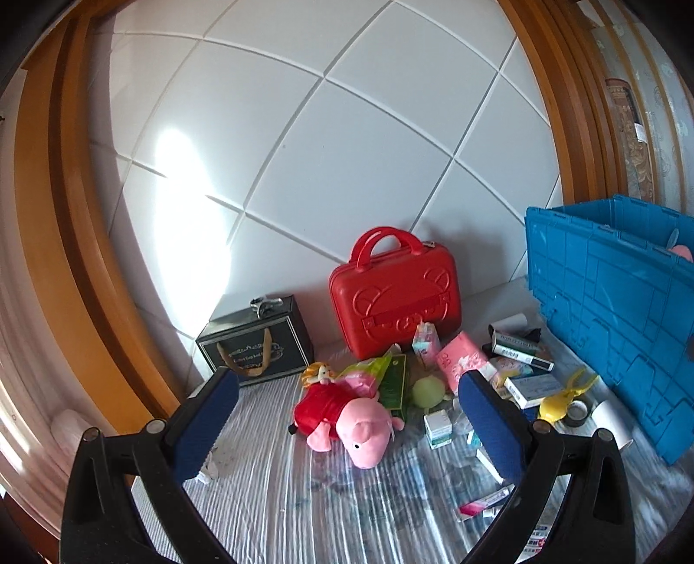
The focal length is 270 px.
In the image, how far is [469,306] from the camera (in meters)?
0.74

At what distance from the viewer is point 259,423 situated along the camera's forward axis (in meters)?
0.54

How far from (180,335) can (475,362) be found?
809mm

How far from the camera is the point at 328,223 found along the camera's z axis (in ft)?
2.21

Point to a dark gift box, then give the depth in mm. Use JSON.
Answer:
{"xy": [256, 342], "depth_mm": 631}

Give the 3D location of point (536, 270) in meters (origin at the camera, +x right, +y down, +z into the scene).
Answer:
(0.415, -0.049, 0.473)

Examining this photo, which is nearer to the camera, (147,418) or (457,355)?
(457,355)

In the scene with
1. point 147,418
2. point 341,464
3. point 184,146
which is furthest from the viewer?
point 147,418

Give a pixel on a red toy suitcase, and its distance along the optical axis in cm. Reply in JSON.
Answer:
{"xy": [392, 295], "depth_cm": 56.9}

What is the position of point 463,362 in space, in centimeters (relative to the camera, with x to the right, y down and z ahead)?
(22.1, 13.1, 45.9)

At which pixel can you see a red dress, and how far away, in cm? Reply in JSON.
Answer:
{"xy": [316, 406], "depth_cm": 44.5}

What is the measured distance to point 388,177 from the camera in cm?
65.0

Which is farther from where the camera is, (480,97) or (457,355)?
(480,97)

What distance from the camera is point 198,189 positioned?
591mm

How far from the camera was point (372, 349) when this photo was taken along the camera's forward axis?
606 millimetres

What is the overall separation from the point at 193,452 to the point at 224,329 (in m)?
0.61

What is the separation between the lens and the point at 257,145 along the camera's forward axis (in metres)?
0.58

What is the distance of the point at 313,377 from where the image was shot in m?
0.61

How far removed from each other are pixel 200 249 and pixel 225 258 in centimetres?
8.0

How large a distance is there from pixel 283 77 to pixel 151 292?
2.378 feet
